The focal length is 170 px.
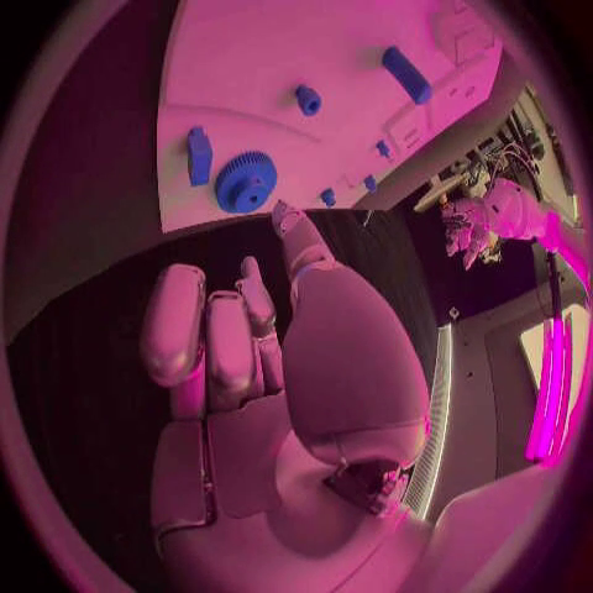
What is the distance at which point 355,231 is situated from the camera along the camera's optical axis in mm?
1067

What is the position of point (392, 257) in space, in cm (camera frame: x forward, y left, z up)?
(140.4, -94.6, 29.3)

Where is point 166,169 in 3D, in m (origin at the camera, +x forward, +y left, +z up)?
(0.086, 0.091, 0.073)

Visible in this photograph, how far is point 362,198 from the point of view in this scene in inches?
14.33

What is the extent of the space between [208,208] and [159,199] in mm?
53

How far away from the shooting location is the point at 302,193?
8.75 inches

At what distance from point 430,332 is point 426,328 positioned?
6.93 inches

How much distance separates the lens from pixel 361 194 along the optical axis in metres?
0.333

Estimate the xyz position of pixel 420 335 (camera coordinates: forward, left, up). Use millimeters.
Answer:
(1422, -1340, -332)

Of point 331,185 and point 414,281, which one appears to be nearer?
point 331,185

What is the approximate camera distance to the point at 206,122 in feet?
0.250

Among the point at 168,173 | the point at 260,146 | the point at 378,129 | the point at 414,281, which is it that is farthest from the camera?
the point at 414,281

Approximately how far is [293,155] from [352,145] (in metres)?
0.082

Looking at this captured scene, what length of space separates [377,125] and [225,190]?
7.18 inches

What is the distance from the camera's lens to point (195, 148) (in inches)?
2.84

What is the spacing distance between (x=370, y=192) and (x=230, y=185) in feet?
1.137

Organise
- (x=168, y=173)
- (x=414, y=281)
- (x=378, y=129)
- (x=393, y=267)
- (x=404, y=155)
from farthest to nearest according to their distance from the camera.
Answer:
1. (x=414, y=281)
2. (x=393, y=267)
3. (x=404, y=155)
4. (x=378, y=129)
5. (x=168, y=173)

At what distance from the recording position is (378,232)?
1.355 metres

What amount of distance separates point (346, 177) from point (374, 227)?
131.0cm

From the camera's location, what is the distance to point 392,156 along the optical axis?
22.3 centimetres

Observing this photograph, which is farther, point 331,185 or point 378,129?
point 331,185

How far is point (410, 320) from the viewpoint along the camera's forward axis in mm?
1321

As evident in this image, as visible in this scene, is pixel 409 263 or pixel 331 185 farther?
pixel 409 263
